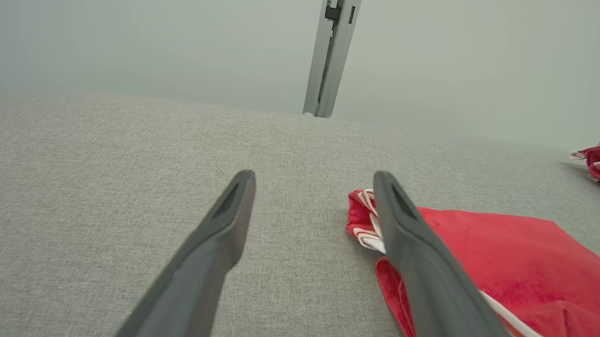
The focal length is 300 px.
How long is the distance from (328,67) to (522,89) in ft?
1.809

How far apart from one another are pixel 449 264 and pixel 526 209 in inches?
13.03

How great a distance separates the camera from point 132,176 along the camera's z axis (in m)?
0.260

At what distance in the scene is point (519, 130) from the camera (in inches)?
33.72

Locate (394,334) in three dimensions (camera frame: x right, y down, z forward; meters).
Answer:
(0.061, 0.107, 0.187)

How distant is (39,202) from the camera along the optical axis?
0.729 feet

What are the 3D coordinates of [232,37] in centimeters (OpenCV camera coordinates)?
(-14.1, -27.9, 62.1)

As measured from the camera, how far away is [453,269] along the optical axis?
6.7cm

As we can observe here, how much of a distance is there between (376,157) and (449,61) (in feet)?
1.692

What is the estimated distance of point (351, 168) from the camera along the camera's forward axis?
32.3 centimetres

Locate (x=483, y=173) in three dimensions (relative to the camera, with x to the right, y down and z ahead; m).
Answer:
(0.234, 0.006, 0.367)

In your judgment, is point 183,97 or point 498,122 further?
point 498,122

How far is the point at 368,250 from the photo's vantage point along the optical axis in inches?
9.23

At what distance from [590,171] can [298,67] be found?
561 mm

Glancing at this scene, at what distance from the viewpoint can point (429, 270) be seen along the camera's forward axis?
2.71 inches

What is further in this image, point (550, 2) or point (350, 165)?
point (550, 2)

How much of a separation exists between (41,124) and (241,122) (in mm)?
214

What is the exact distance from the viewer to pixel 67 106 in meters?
0.353

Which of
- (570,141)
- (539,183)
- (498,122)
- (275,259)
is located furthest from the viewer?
(570,141)

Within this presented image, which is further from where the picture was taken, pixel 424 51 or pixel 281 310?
pixel 424 51

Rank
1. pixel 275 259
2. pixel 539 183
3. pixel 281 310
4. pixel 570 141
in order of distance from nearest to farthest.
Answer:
1. pixel 281 310
2. pixel 275 259
3. pixel 539 183
4. pixel 570 141

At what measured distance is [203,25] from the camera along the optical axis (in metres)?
0.600

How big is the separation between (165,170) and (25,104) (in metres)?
0.230
